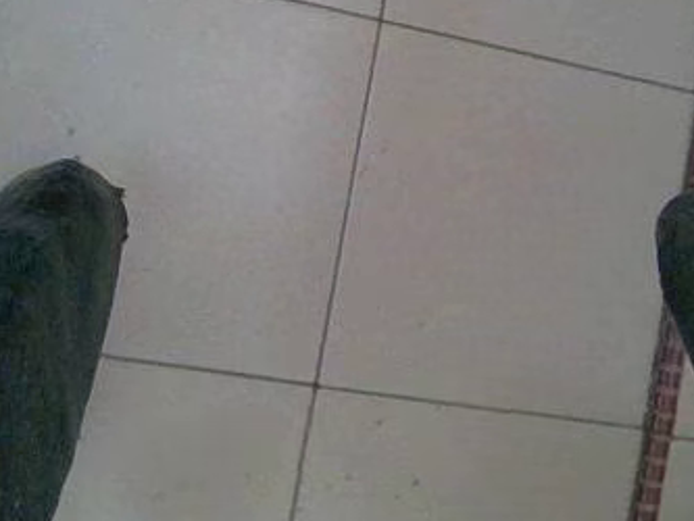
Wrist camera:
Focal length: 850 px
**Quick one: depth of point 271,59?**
Roughly 661 mm from the viewpoint.

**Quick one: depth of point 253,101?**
Roughly 661 mm from the viewpoint.

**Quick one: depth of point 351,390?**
Roughly 715 mm from the viewpoint.

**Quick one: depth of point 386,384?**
Roughly 721 mm from the viewpoint.

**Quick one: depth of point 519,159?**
Roughly 733 mm from the viewpoint.

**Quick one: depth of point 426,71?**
Roughly 699 mm from the viewpoint.

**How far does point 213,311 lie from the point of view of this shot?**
Looks like 674 mm.

